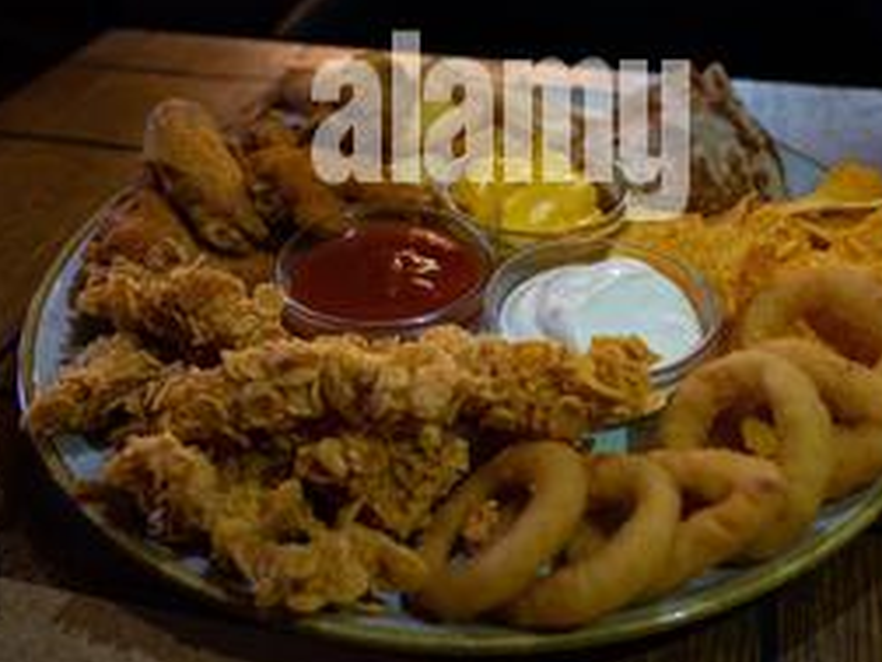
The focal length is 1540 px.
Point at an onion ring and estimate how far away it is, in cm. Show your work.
Position in the image: (789, 429)
Opposite edges: (708, 366), (820, 506)
Size in the image = sqrt((820 - 708)^2 + (506 - 366)^2) = 179 px
Physical size ≈ 5.3 cm
Depth = focal length * physical size / size in the image = 1540 * 5.3 / 179 = 45.6 cm
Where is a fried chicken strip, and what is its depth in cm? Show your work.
Position in the image: (411, 387)
Opposite edges: (155, 394), (649, 380)
Size in the image = sqrt((649 - 155)^2 + (394 - 380)^2) = 494 px
Physical size ≈ 14.4 cm
Depth = focal length * physical size / size in the image = 1540 * 14.4 / 494 = 44.9 cm
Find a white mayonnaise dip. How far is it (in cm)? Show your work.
Position in the image: (603, 306)
Opposite edges: (505, 302), (694, 313)
Size in the image = sqrt((694 - 505)^2 + (313 - 302)^2) = 189 px
Physical size ≈ 6.8 cm
Depth = focal length * physical size / size in the image = 1540 * 6.8 / 189 = 55.4 cm
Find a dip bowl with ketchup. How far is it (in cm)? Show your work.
Position in the image: (386, 274)
Opposite edges: (281, 288), (491, 264)
Size in the image = sqrt((491 - 281)^2 + (288 - 264)^2) = 211 px
Physical size ≈ 7.9 cm
Depth = focal length * physical size / size in the image = 1540 * 7.9 / 211 = 57.7 cm
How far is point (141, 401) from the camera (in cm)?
47.7
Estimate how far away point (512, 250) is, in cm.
59.6
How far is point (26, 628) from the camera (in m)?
0.436
